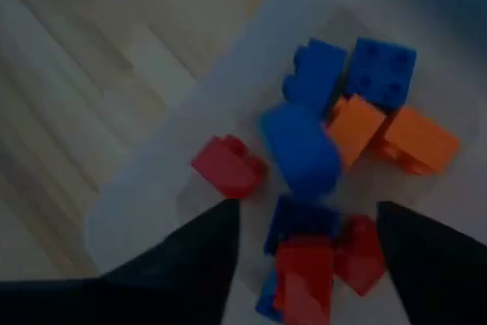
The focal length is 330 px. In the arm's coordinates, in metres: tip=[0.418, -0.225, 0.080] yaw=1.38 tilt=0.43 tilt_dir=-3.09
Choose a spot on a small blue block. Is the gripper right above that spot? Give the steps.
Small blue block: pixel (381, 68)
Spot straight below the gripper: (315, 198)
Offset right in the image ≈ 0.033 m
Offset up in the image ≈ 0.064 m
Image right, in the arm's axes = (cos(yaw), sin(yaw)) = (cos(1.38), sin(1.38)) = (0.190, 0.982)
Image up, in the arm's axes = (-sin(yaw), cos(yaw)) = (-0.982, 0.190)
Move = offset right * image right + offset up * image up = 0.033 * (0.190, 0.982) + 0.064 * (-0.982, 0.190) = (-0.057, 0.045) m
Target = tip + move = (0.418, -0.225) + (-0.057, 0.045) = (0.361, -0.180) m
Length of the move = sqrt((-0.057)^2 + 0.045^2) = 0.073 m
Lined up (within 0.02 m)? 0.073 >= 0.02, so no
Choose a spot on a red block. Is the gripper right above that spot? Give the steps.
Red block: pixel (233, 169)
Spot straight below the gripper: (315, 198)
Offset right in the image ≈ -0.039 m
Offset up in the image ≈ 0.014 m
Image right, in the arm's axes = (cos(yaw), sin(yaw)) = (cos(1.38), sin(1.38)) = (0.190, 0.982)
Image up, in the arm's axes = (-sin(yaw), cos(yaw)) = (-0.982, 0.190)
Move = offset right * image right + offset up * image up = -0.039 * (0.190, 0.982) + 0.014 * (-0.982, 0.190) = (-0.021, -0.036) m
Target = tip + move = (0.418, -0.225) + (-0.021, -0.036) = (0.397, -0.261) m
Length of the move = sqrt((-0.021)^2 + (-0.036)^2) = 0.042 m
Lined up (within 0.02 m)? 0.042 >= 0.02, so no
